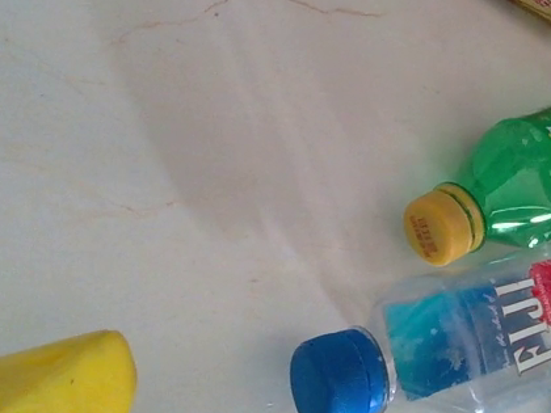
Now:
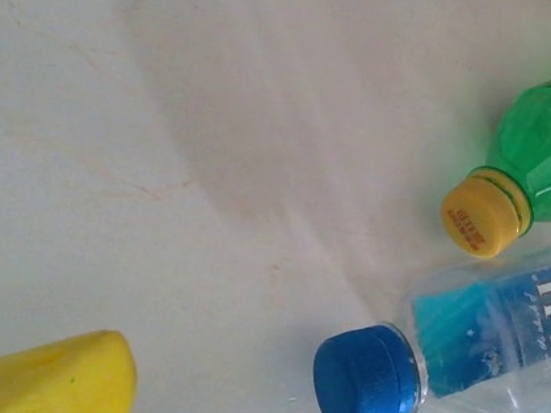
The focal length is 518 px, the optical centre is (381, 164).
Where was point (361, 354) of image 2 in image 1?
[332, 356]
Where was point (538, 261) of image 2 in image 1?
[496, 268]
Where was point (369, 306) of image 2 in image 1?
[342, 314]
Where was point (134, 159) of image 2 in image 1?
[122, 180]
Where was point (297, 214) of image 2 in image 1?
[274, 229]
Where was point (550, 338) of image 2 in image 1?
[508, 336]
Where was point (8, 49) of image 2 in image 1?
[5, 80]
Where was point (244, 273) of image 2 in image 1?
[225, 285]
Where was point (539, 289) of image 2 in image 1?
[497, 290]
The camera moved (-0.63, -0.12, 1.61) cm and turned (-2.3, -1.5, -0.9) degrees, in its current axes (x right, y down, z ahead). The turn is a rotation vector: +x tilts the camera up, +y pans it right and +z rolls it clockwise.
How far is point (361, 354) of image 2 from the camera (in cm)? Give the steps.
In image 1: (332, 356)
Lens distortion: small
Without the rotation = (332, 356) rotated by (2.3, 1.5, 0.9) degrees = (343, 332)
Disparity in y = 332 − 354 = -22 px
Pixels from centre = 332 − 164 = 168 px
Depth = (focal length × move down − pixels from centre × move ahead) ÷ disparity = (518 × (-0.12) − 168 × 1.61) ÷ (-22) = (-62.16 − 270.48) ÷ (-22) = -332.64 ÷ (-22) = 15.1 cm
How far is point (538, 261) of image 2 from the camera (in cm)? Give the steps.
In image 1: (496, 268)
Lens distortion: small
Without the rotation = (496, 268) rotated by (2.3, 1.5, 0.9) degrees = (508, 249)
Disparity in x = 508 − 538 = -30 px
Pixels from centre = 508 − 381 = 127 px
Depth = (focal length × move right − pixels from centre × move ahead) ÷ disparity = (518 × (-0.63) − 127 × 1.61) ÷ (-30) = (-326.34 − 204.47) ÷ (-30) = -530.81 ÷ (-30) = 17.7 cm
